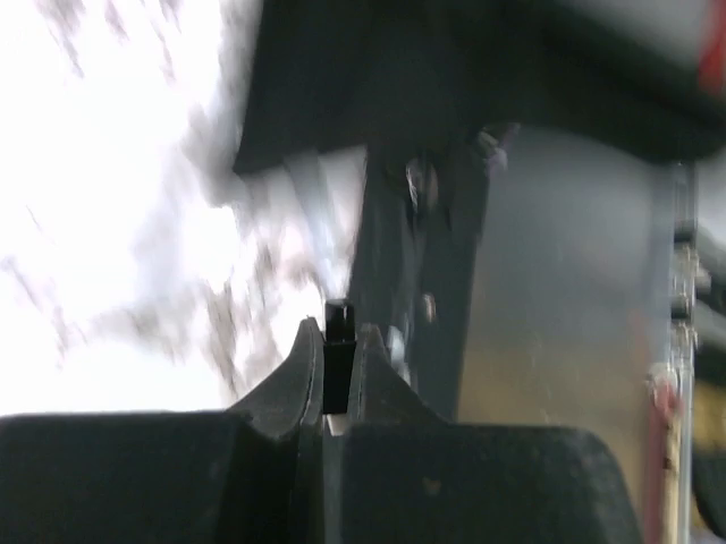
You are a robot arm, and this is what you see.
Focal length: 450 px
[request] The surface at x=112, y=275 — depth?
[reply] 0.23 m.
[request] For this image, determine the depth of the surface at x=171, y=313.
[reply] 0.24 m.
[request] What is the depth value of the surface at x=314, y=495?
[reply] 0.06 m.
